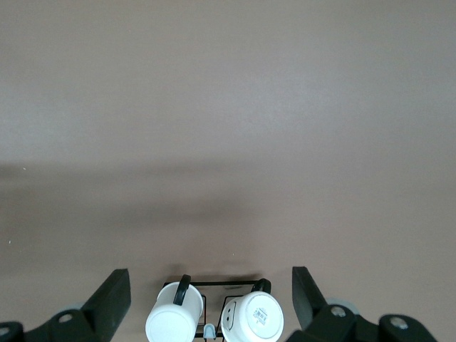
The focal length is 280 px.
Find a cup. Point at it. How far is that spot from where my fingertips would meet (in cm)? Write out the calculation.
Where the fingertips would meet: at (211, 272), depth ~ 16.4 cm
Cup: at (173, 318), depth ~ 46.2 cm
Ahead = object depth - fingertip depth = 46.2 - 16.4 = 29.8 cm
Right of the fingertips ~ -8.4 cm
Down from the fingertips ~ 18.8 cm
Straight-line distance = sqrt(ahead**2 + right**2 + down**2) = sqrt(29.8**2 + (-8.4)**2 + 18.8**2) = 36.2 cm
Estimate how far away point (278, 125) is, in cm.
56.4
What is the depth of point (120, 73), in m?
0.551
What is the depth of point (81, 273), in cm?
61.9
